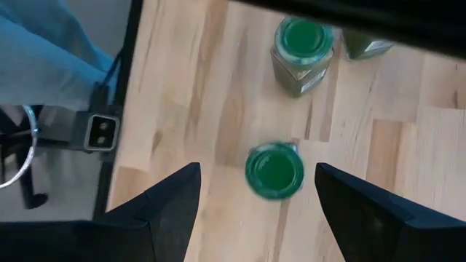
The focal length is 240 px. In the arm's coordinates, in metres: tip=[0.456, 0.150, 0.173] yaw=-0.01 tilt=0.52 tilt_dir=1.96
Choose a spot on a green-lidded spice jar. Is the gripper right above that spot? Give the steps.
Green-lidded spice jar: at (274, 163)
Spot straight below the gripper: (270, 166)
Offset right in the picture ≈ 0.003 m
Offset up in the picture ≈ 0.002 m
Picture right, in the arm's axes = (cos(yaw), sin(yaw)) = (cos(-0.01), sin(-0.01)) = (1.000, -0.010)
Picture up, in the arm's axes = (-sin(yaw), cos(yaw)) = (0.010, 1.000)
Move = offset right × picture right + offset up × picture up = 0.003 × (1.000, -0.010) + 0.002 × (0.010, 1.000) = (0.003, 0.002) m
New position = tip + move = (0.456, 0.150) + (0.003, 0.002) = (0.459, 0.152) m
Length of the move = √(0.003² + 0.002²) = 0.004 m
Lined up (within 0.02 m)? 0.004 < 0.02, so yes
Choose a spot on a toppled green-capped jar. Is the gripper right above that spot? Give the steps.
Toppled green-capped jar: at (365, 46)
Spot straight below the gripper: (270, 166)
Offset right in the picture ≈ 0.090 m
Offset up in the picture ≈ 0.117 m
Picture right, in the arm's axes = (cos(yaw), sin(yaw)) = (cos(-0.01), sin(-0.01)) = (1.000, -0.010)
Picture up, in the arm's axes = (-sin(yaw), cos(yaw)) = (0.010, 1.000)
Move = offset right × picture right + offset up × picture up = 0.090 × (1.000, -0.010) + 0.117 × (0.010, 1.000) = (0.091, 0.116) m
New position = tip + move = (0.456, 0.150) + (0.091, 0.116) = (0.547, 0.266) m
Length of the move = √(0.091² + 0.116²) = 0.147 m
Lined up (within 0.02 m)? 0.147 ≥ 0.02, so no
